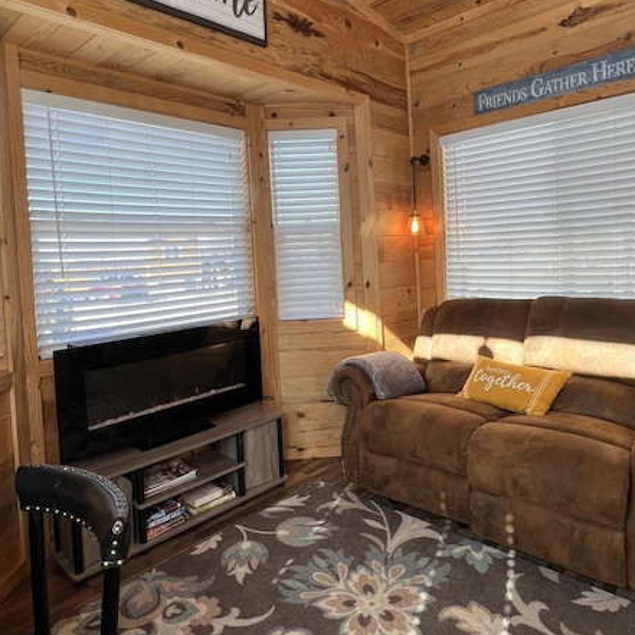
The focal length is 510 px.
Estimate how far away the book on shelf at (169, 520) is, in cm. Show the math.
Edge pixels: (144, 535), (189, 512)
Real size ≈ 26.2 cm
Apparent size = √((189 - 144)² + (535 - 512)²) = 51 px
Distance from the camera = focal length · real size / apparent size = 510 · 26.2 / 51 = 262.0 cm
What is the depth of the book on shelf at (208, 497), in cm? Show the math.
Edge pixels: (184, 505), (232, 487)
Real size ≈ 28.8 cm
Apparent size = √((232 - 184)² + (505 - 487)²) = 51 px
Distance from the camera = focal length · real size / apparent size = 510 · 28.8 / 51 = 288.0 cm
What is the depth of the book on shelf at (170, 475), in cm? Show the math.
Edge pixels: (142, 491), (196, 469)
Real size ≈ 31.8 cm
Apparent size = √((196 - 142)² + (491 - 469)²) = 58 px
Distance from the camera = focal length · real size / apparent size = 510 · 31.8 / 58 = 279.6 cm
